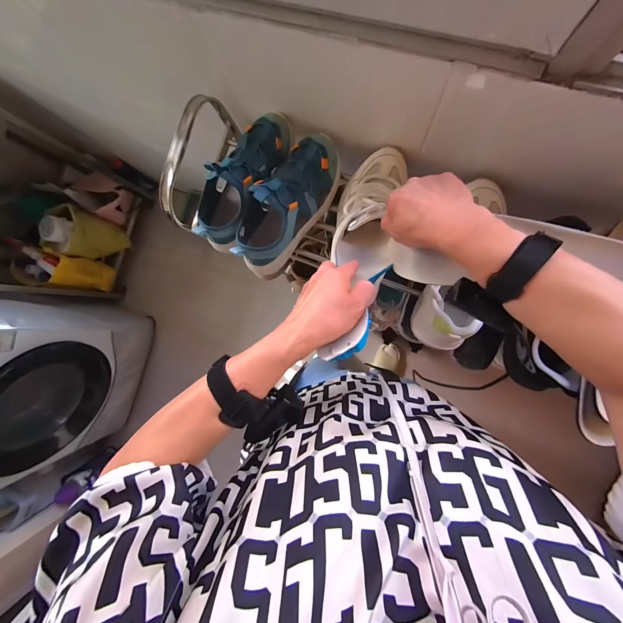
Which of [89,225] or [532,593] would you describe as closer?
[532,593]

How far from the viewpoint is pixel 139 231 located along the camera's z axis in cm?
139.5

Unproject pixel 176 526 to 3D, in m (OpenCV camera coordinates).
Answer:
(-0.100, 0.160, 0.205)

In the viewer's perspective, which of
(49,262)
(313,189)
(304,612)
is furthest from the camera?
(49,262)

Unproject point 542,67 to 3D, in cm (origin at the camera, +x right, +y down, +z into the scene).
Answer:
(22.4, -23.6, 26.8)

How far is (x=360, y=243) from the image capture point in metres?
0.44

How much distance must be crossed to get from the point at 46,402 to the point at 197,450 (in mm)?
1205

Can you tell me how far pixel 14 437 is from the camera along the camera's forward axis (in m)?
0.96

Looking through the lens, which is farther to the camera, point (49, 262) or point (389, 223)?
point (49, 262)

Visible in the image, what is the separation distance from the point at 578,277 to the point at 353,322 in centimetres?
19.2

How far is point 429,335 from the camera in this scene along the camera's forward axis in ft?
1.47

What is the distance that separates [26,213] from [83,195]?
0.798 ft

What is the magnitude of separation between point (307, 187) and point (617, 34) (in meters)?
0.34

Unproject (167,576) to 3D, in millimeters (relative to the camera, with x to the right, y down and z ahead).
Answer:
(-86, 159, 166)

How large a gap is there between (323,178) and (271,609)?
1.613 ft

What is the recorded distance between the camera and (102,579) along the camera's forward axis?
16.3 centimetres

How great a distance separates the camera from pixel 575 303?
0.744 ft

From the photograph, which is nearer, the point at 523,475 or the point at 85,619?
the point at 85,619

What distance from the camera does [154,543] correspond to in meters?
0.19

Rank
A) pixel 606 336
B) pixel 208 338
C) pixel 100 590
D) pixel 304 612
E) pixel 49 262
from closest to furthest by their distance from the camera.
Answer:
pixel 304 612
pixel 100 590
pixel 606 336
pixel 49 262
pixel 208 338

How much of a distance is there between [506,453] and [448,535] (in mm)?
83

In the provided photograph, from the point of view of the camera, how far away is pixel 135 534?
0.18m

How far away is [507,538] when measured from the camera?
0.16 meters
